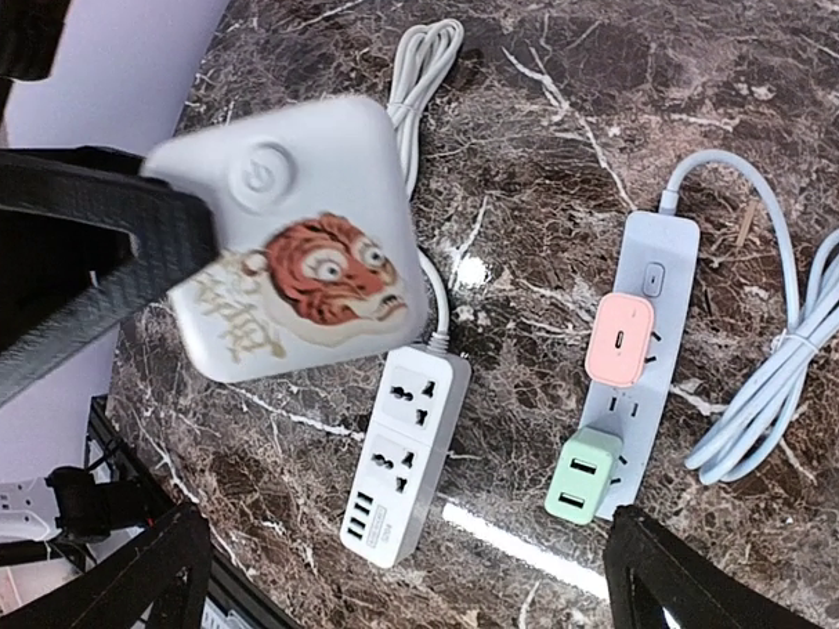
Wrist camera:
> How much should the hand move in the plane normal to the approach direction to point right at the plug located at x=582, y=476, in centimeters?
8.1 cm to the right, then 7.5 cm down
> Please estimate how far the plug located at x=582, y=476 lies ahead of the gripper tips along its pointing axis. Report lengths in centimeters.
8.4 cm
